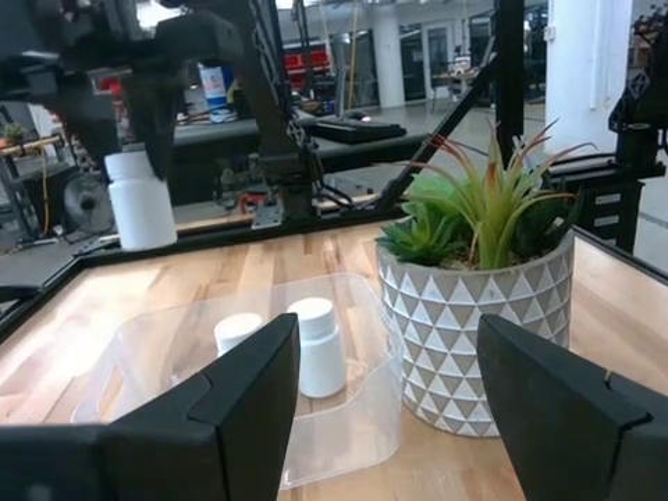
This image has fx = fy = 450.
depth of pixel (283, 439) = 9.0cm.
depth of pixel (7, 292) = 63.0cm.
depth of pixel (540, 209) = 27.6cm.
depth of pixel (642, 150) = 79.3cm.
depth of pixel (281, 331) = 9.4cm.
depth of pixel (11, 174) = 361.1cm.
